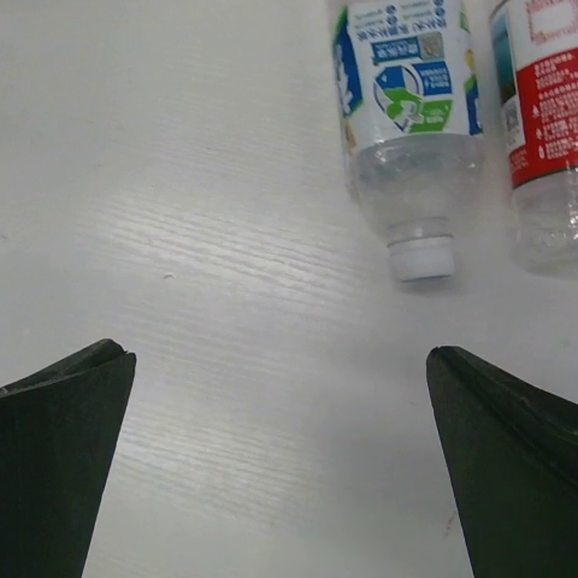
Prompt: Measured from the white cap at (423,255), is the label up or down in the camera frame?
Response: up

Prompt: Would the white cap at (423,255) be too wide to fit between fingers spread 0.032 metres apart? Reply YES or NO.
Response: NO

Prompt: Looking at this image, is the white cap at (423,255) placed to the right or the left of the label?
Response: left

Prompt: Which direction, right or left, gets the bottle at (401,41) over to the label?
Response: right

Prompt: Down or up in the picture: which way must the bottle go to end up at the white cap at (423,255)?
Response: down

